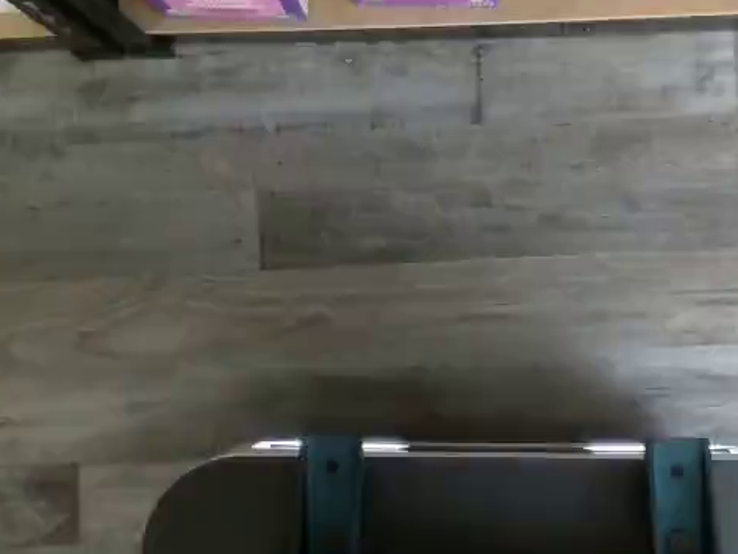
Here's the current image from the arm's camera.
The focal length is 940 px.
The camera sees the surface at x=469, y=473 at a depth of 25.5 inches.
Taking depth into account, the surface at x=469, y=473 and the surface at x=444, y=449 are 1.2 inches apart.
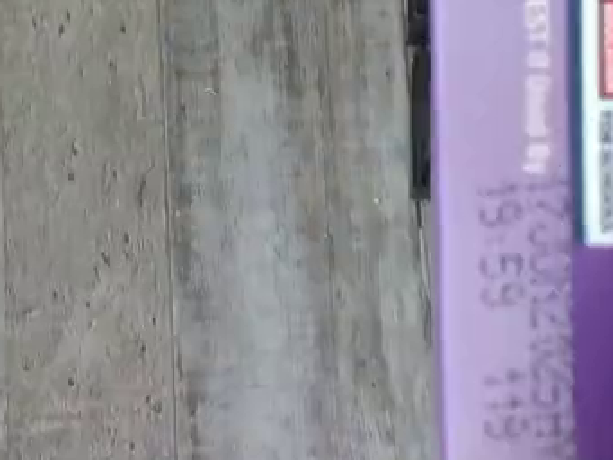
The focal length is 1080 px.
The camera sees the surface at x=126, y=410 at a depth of 14.6 inches.
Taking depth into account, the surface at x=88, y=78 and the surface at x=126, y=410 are 4.6 inches apart.
